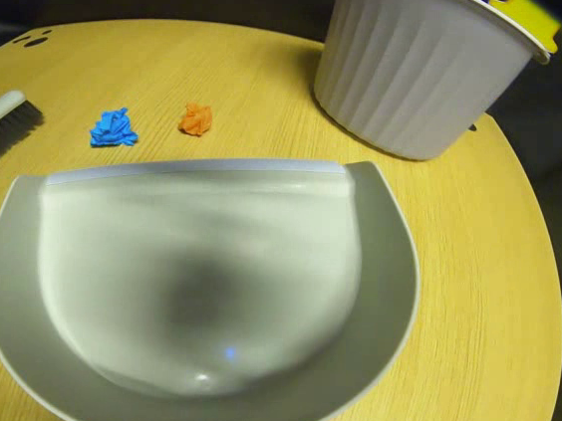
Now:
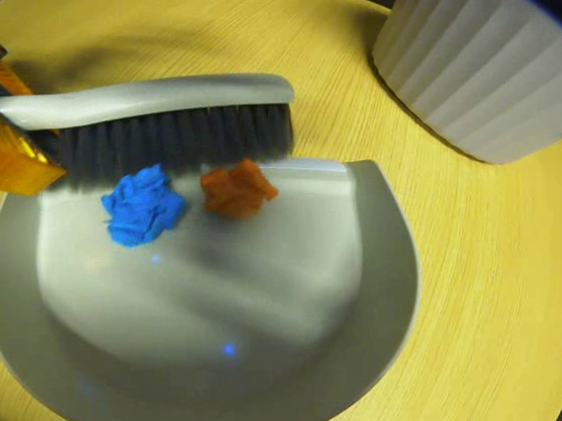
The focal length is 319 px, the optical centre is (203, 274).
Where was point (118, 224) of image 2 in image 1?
hidden
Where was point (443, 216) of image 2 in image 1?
hidden
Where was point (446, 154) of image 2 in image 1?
[383, 160]
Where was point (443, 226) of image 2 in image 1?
hidden
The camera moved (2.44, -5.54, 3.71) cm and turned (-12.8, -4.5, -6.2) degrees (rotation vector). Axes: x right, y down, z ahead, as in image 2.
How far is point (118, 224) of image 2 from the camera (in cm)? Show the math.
Same point in image 1: hidden, so can't triangulate
Depth by eye ≈ 15.9 cm
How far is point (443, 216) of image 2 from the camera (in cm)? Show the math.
Same point in image 1: hidden, so can't triangulate
Depth by eye ≈ 17.3 cm
